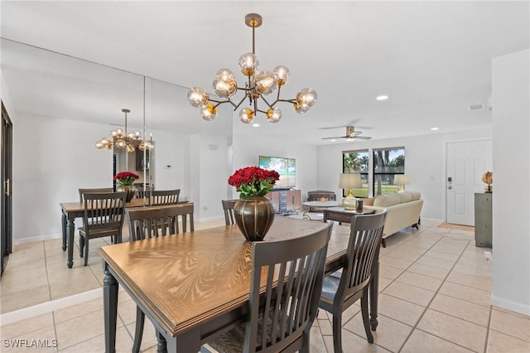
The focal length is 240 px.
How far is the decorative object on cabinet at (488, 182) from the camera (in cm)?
405.9
